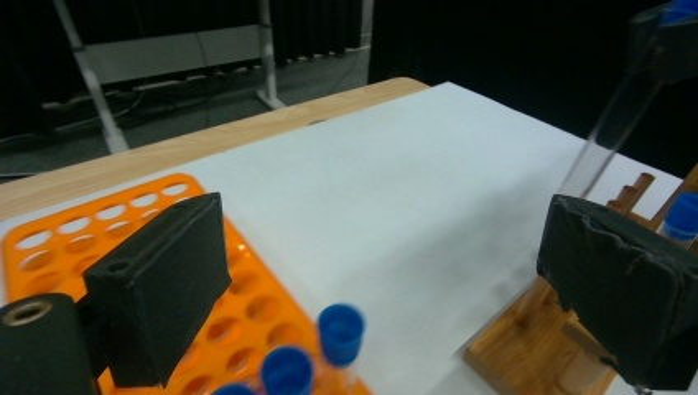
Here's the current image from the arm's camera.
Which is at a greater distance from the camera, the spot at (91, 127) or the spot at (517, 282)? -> the spot at (91, 127)
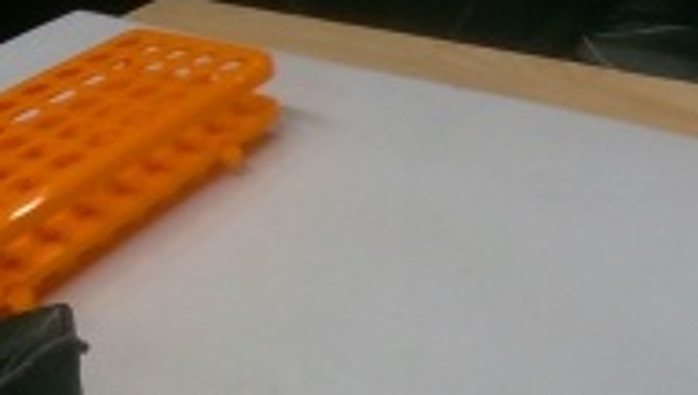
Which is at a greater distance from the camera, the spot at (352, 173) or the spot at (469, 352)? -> the spot at (352, 173)
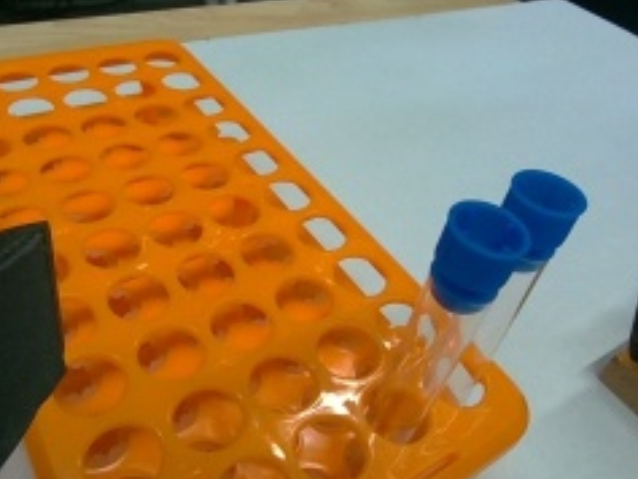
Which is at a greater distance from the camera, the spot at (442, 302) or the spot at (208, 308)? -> the spot at (208, 308)
